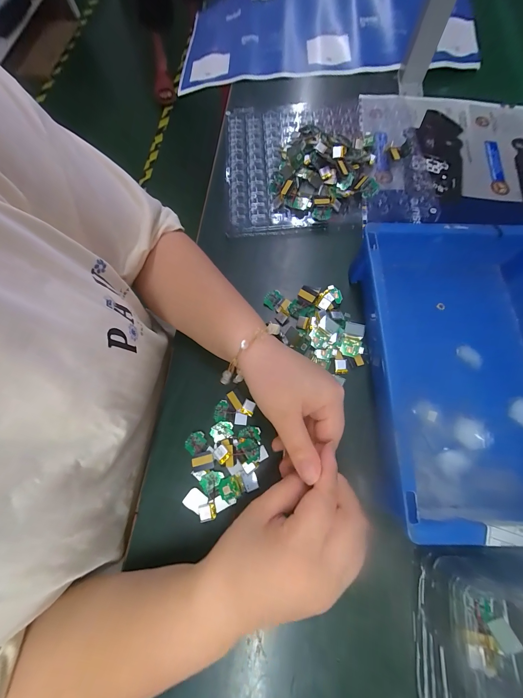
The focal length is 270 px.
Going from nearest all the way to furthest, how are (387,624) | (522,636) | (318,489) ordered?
(318,489) < (522,636) < (387,624)

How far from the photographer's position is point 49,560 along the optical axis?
17.5 cm

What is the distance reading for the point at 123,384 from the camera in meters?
0.22

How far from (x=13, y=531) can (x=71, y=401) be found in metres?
0.07

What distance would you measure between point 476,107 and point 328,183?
1.145 feet

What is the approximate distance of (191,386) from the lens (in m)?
0.32

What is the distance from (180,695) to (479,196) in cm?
70.0

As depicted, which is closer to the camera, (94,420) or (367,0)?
(94,420)

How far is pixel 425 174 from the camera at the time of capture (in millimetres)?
416

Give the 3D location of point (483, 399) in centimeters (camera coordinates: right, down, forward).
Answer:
(23.9, 5.5, 29.6)

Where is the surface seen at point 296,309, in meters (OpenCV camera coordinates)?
(0.044, -0.050, 0.340)

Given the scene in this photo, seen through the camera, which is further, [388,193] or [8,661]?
[388,193]

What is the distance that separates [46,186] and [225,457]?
26.9cm

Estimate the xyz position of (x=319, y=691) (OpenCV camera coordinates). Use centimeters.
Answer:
(5.0, 29.9, 23.9)

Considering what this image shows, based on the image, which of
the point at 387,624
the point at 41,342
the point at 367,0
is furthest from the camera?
the point at 367,0

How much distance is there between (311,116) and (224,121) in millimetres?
146

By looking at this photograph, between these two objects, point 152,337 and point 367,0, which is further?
point 367,0

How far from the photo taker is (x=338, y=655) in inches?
9.62

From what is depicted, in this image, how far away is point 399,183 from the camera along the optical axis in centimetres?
40.9

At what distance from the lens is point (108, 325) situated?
8.34 inches

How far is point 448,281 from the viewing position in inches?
12.99

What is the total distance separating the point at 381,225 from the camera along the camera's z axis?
301 millimetres

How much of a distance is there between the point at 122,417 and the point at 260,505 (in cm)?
12.7
